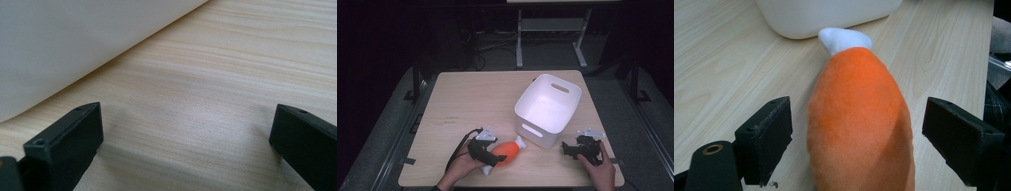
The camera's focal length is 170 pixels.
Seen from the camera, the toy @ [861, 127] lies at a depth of ten centimetres.
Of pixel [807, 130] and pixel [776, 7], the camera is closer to pixel [807, 130].
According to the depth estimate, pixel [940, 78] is nineteen centimetres from the camera.
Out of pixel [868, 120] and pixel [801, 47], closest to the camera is pixel [868, 120].
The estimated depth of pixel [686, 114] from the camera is fourteen centimetres.
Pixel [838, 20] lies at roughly eighteen centimetres from the camera.
